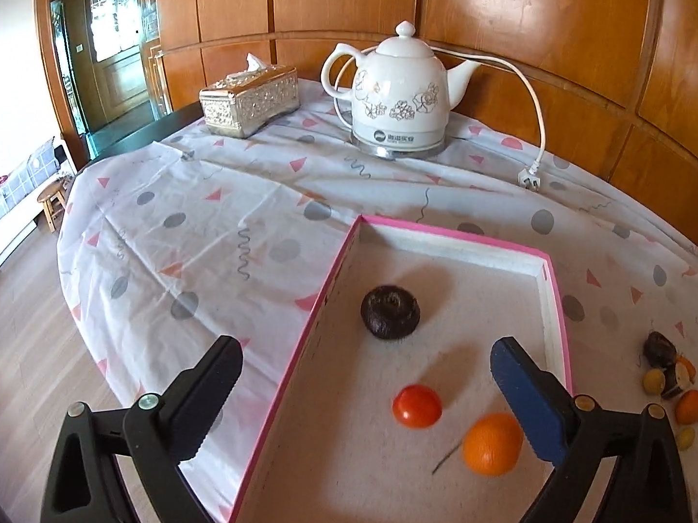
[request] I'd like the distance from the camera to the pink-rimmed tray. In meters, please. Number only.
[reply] 0.143
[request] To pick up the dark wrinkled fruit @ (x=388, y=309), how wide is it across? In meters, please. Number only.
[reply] 0.041
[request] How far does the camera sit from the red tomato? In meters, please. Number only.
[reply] 0.156
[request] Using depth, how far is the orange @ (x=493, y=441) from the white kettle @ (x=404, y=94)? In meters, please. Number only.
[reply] 0.370
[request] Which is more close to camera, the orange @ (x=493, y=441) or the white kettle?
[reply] orange
